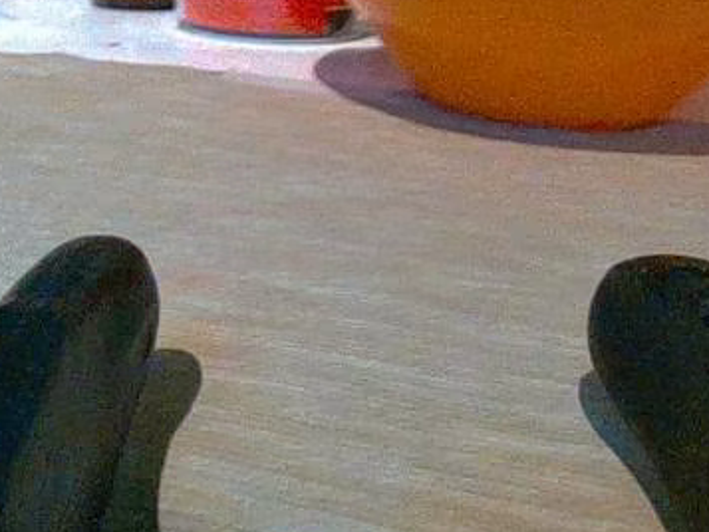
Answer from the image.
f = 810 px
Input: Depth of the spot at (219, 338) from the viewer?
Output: 128 millimetres
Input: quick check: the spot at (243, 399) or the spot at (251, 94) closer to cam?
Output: The spot at (243, 399)
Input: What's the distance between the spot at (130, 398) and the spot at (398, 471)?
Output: 34 millimetres
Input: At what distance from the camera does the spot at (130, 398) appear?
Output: 93 millimetres
